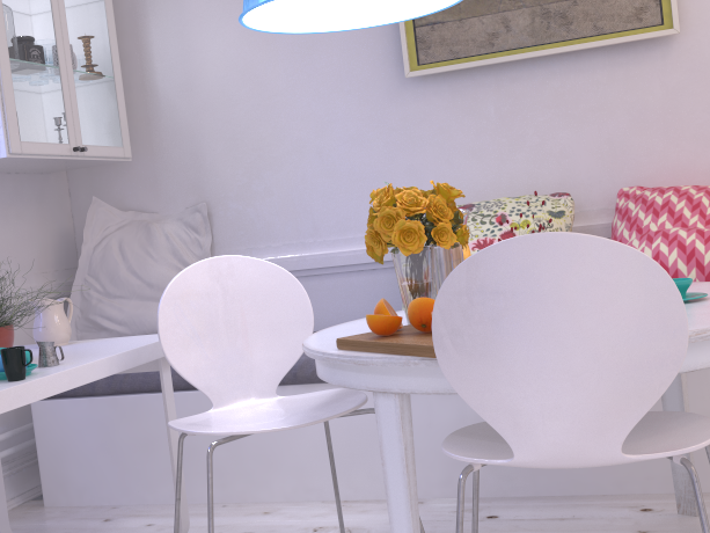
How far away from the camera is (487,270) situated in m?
1.77

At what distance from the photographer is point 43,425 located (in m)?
3.63

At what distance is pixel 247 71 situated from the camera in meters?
4.09

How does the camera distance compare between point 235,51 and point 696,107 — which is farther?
point 235,51

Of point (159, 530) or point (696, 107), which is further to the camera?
point (696, 107)

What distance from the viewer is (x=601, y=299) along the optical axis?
1.72 m

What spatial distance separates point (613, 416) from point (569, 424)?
7cm

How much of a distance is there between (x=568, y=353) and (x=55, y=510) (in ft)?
8.02

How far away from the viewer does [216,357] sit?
2.74 meters

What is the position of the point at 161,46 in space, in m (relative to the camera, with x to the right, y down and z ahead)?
(-0.79, -0.90, 4.19)

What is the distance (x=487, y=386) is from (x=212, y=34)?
2.69 metres

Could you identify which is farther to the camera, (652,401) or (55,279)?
(55,279)

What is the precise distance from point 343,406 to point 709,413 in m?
1.12

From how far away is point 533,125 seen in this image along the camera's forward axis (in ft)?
12.4

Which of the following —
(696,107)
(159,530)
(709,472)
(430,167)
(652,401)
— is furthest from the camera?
(430,167)

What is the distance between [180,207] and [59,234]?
20.8 inches

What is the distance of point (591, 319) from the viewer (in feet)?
5.66

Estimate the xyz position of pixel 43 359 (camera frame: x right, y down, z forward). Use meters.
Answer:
(-0.79, 0.24, 2.57)

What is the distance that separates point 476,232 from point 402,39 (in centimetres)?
82

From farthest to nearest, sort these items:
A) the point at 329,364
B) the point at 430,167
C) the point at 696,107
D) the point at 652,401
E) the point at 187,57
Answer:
the point at 187,57
the point at 430,167
the point at 696,107
the point at 329,364
the point at 652,401

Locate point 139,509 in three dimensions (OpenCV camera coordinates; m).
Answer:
(-0.74, 0.83, 3.49)

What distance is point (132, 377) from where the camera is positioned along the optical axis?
3.51 m

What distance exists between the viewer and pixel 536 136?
3.78 m
